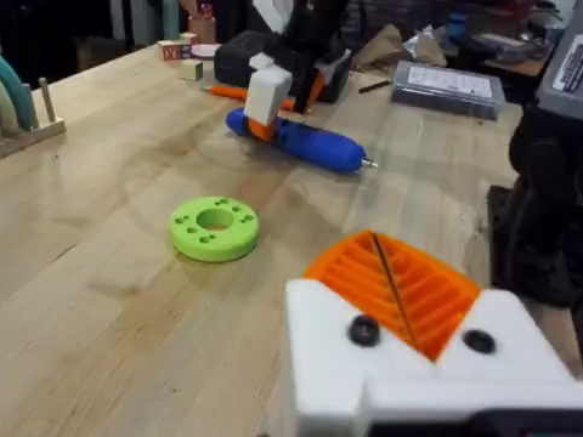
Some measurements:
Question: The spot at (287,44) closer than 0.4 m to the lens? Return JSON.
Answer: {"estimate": false}

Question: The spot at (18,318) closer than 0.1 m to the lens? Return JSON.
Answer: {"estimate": false}

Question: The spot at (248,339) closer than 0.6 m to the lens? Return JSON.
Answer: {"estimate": true}

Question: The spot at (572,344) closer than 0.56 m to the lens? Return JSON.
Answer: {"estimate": true}

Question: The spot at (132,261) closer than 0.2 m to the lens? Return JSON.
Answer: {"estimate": false}

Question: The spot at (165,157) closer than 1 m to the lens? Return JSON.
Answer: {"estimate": true}

